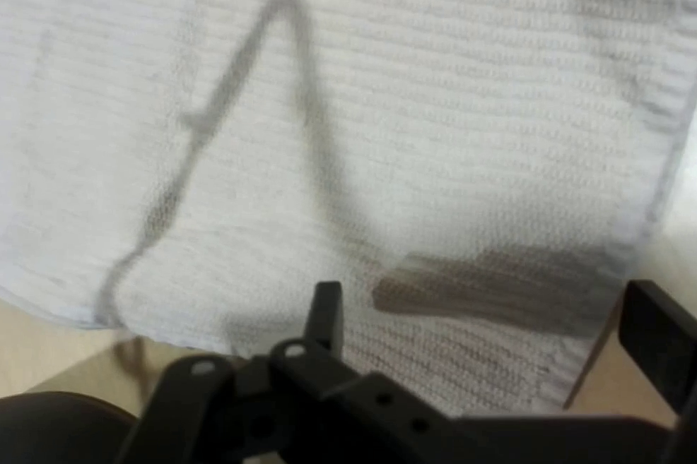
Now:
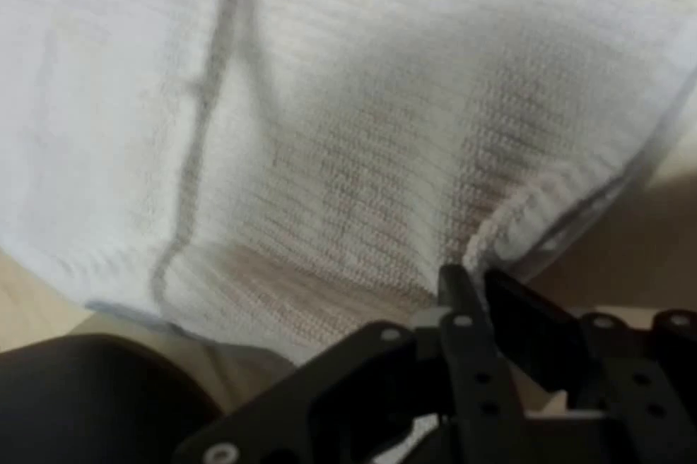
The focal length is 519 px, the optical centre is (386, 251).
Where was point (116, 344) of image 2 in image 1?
[94, 411]
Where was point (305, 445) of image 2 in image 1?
on the gripper
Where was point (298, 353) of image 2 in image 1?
hidden
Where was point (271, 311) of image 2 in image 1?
hidden
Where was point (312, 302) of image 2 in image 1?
hidden
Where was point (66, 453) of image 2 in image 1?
out of view
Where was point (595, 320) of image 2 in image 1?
on the gripper
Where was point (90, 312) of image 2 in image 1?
[64, 370]
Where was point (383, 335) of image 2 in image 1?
on the gripper
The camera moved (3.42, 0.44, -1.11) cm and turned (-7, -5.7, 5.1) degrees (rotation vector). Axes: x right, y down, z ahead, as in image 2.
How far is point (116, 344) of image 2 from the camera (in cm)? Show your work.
In image 1: (94, 411)
Lens distortion: small
With the camera's turn undone = (94, 411) rotated by (7, 5.7, -5.1) degrees = (177, 359)
Disparity in x = 177 - 116 = 61 px
Pixels from centre = 177 - 386 = -209 px
Depth = (focal length × move right - pixels from centre × move ahead) / disparity = (519 × 3.42 - (-209) × (-1.11)) / 61 = (1774.98 - 231.99) / 61 = 1542.99 / 61 = 25.3 cm
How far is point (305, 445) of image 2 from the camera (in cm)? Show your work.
In image 1: it moves with the camera, so can't triangulate
Depth by eye ≈ 8.8 cm
